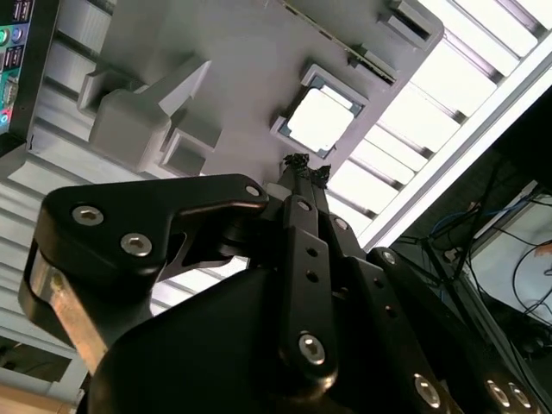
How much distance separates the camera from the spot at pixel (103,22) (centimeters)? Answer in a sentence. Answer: In camera coordinates, the spot at pixel (103,22) has a depth of 25.9 cm.
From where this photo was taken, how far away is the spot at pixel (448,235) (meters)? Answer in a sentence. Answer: The camera sees the spot at pixel (448,235) at a depth of 1.295 m.
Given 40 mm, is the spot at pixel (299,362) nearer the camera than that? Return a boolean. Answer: False
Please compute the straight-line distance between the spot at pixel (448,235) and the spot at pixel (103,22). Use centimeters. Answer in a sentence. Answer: The distance separating the spot at pixel (448,235) and the spot at pixel (103,22) is roughly 132.9 cm.
